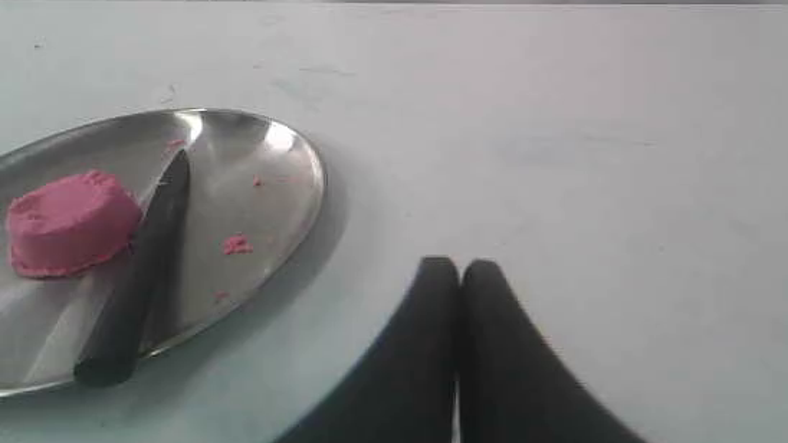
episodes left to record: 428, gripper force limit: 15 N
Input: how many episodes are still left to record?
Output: There are 428 episodes left to record.
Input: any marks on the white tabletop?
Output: faint smudges and scuffs
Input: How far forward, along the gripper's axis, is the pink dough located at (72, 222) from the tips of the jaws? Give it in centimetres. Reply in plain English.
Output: The pink dough located at (72, 222) is 27cm ahead.
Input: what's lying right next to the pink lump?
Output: a knife with a black handle
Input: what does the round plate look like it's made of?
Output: shiny metal, likely steel
